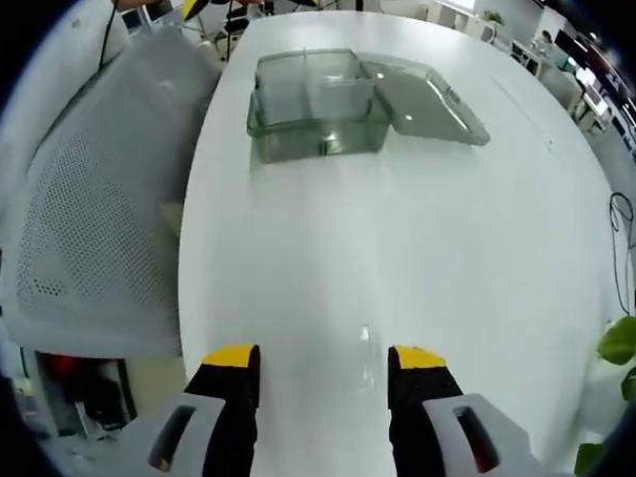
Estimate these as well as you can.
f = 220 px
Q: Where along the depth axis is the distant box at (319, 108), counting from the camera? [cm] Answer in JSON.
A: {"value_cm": 19}
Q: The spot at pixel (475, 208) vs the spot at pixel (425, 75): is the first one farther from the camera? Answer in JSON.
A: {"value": false}
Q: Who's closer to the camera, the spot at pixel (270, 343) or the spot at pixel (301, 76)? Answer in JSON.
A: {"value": "spot at pixel (270, 343)"}
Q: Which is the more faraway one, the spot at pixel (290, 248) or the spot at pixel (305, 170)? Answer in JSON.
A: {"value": "spot at pixel (305, 170)"}
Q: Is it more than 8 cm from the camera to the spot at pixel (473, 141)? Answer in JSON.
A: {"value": true}
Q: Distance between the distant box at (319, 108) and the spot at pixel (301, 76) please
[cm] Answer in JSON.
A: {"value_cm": 10}
